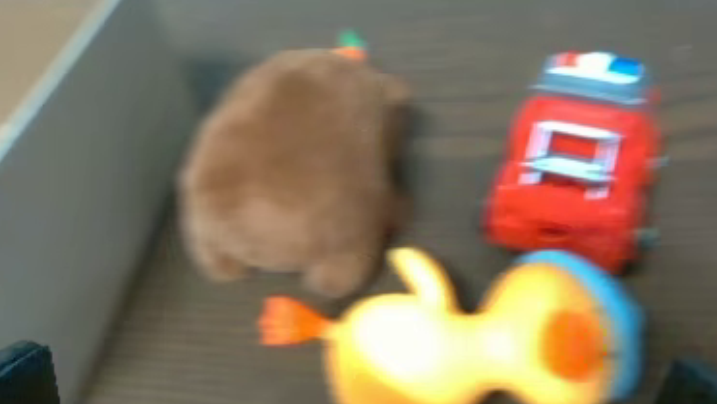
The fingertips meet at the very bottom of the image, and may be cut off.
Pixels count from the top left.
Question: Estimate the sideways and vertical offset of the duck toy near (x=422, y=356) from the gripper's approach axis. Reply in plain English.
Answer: The in-plane displacement from the gripper axis to the duck toy near (x=422, y=356) amounts to 2.4 centimetres right and 6.7 centimetres down.

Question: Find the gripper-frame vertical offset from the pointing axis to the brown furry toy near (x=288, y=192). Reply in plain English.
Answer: For the arm to point straight at the brown furry toy near (x=288, y=192), its up/down shift in the gripper's own frame is 3.5 centimetres down.

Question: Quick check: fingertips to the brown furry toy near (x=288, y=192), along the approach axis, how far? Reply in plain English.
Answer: Ignoring sideways offset, the brown furry toy near (x=288, y=192) is ahead of the fingertips along the tool axis by 14.1 centimetres.

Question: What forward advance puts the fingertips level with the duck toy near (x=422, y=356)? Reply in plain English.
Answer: In the gripper's forward direction, the gap from the tips to the duck toy near (x=422, y=356) measures 8.8 centimetres.

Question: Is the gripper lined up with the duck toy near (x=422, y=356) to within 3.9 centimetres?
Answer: No.

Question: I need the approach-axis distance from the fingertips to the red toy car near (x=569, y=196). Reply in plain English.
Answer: The approach depth from the fingertips to the red toy car near (x=569, y=196) is about 13.2 centimetres.

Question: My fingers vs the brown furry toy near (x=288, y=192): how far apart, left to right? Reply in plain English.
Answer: The off-center distance of the brown furry toy near (x=288, y=192) from the gripper centerline is 2.2 centimetres left.

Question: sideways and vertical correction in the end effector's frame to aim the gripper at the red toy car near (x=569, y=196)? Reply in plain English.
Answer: In the gripper's own frame, pointing the fingers straight at the red toy car near (x=569, y=196) calls for a shift of 8.0 centimetres right and 3.1 centimetres down.

